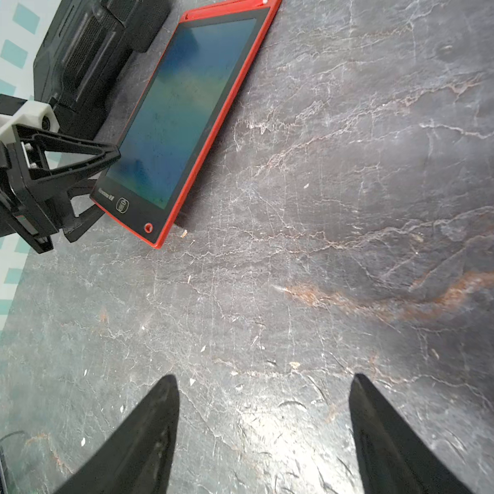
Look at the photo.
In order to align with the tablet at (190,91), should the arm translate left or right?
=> left
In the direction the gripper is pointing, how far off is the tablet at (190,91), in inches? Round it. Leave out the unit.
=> 9
